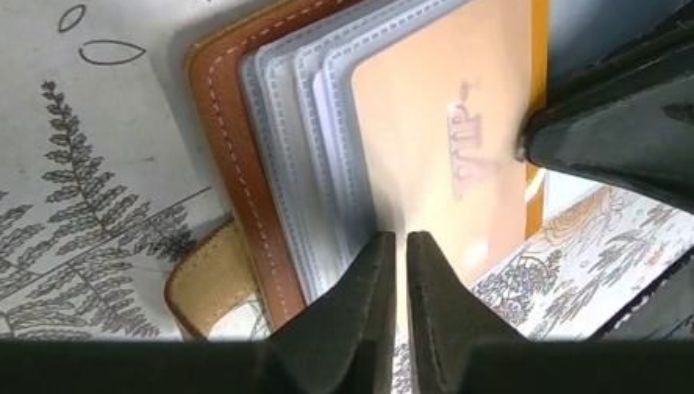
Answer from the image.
Comparing how far point (363,338) and point (515,169) are from the camera, the nearer is point (363,338).
Comparing how far point (110,50) and point (679,199) are from the camera, the nearer is point (110,50).
Comparing how far point (64,224) and point (582,161) are from the camera, the nearer is point (64,224).
